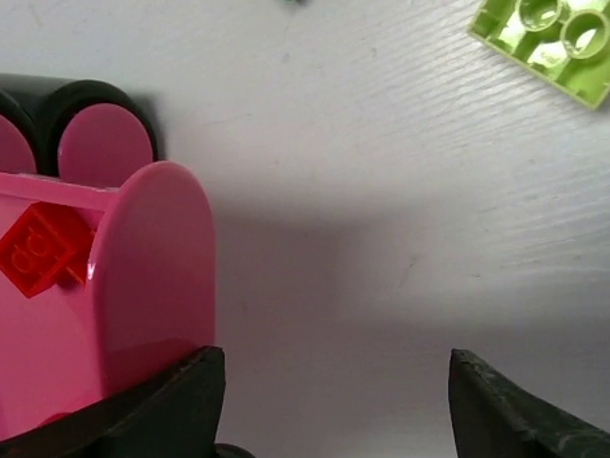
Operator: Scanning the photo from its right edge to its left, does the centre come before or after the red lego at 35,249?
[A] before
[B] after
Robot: [A] before
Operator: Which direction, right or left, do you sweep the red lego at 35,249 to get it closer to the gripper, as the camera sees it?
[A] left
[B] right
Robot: [B] right
